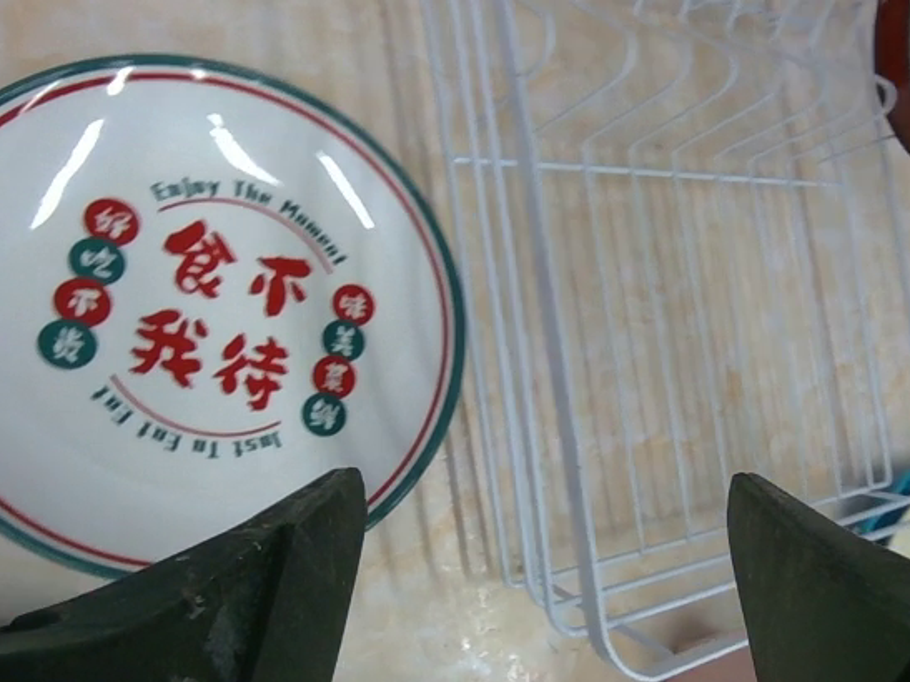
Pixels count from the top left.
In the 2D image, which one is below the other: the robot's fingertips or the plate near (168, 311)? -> the robot's fingertips
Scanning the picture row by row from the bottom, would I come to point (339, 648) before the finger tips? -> yes
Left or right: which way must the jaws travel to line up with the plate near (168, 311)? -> left
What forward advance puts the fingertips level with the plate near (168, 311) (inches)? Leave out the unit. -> 4.9
